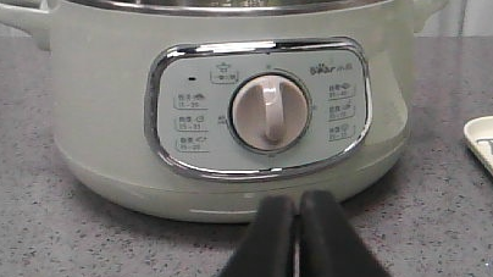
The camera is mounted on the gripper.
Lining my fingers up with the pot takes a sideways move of 3.1 centimetres to the left.
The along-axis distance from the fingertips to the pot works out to 18.0 centimetres.
